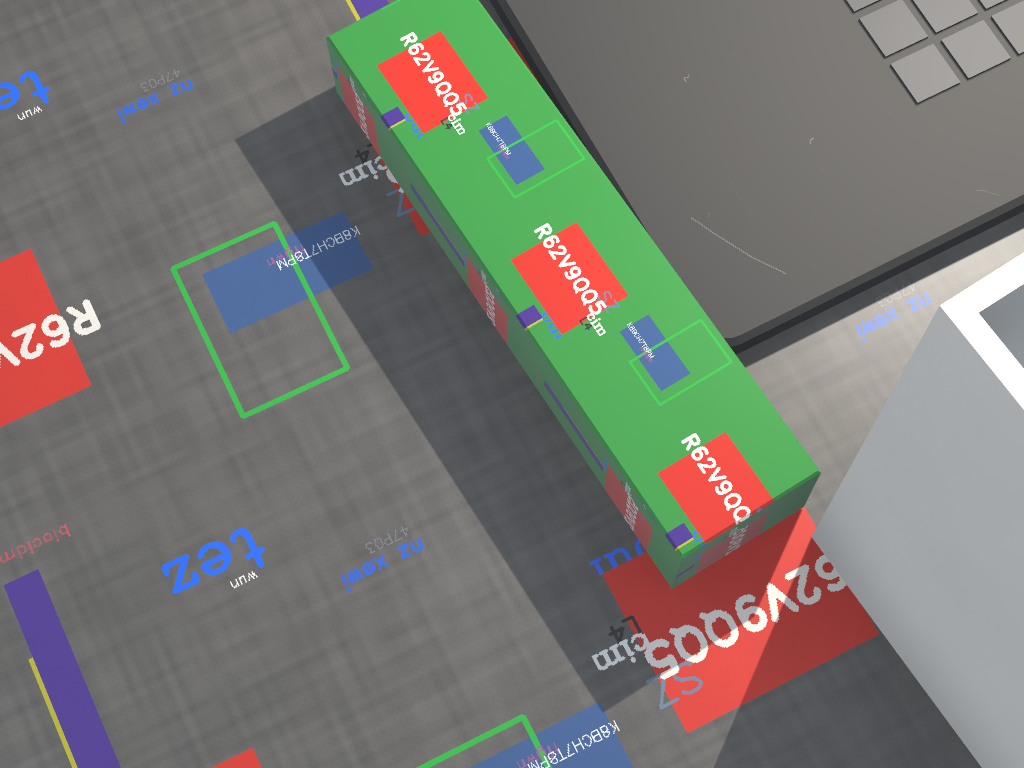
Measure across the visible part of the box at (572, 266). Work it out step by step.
Real size ≈ 5.4 cm
Opposite edges: (492, 321), (639, 222)
Size in pixels = √((639 - 492)² + (321 - 222)²) = 177 px
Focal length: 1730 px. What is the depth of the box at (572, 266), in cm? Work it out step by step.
Distance from the camera = focal length × real size / size in pixels = 1730 × 5.4 / 177 = 52.8 cm
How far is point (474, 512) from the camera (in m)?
0.513
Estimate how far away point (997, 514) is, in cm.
38.1
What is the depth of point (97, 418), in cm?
52.4
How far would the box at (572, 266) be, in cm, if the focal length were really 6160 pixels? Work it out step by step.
Distance from the camera = focal length × real size / size in pixels = 6160 × 5.4 / 177 = 187.9 cm
